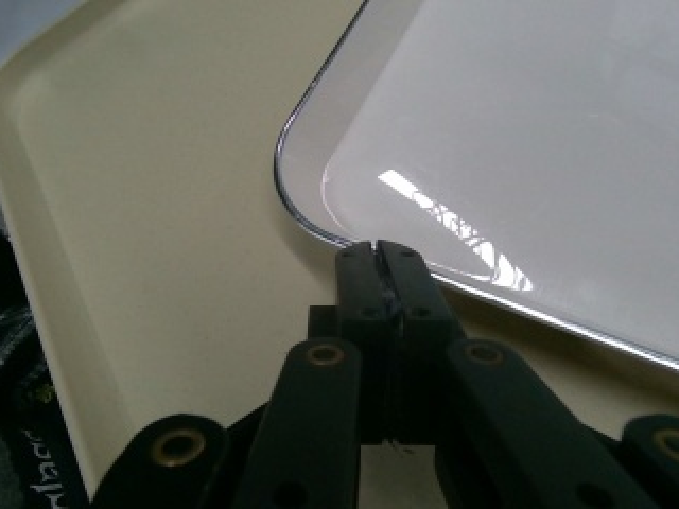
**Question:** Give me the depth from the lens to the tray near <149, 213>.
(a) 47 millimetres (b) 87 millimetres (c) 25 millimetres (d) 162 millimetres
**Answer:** d

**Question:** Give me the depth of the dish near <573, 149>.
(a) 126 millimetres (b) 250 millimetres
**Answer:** a

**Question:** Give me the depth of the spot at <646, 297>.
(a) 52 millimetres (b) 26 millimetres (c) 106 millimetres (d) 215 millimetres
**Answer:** c

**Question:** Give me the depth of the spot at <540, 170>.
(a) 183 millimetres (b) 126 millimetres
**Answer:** b

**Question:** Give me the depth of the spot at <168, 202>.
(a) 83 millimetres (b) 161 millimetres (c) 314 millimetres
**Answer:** b

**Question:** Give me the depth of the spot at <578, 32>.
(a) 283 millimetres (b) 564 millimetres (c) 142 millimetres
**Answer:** c

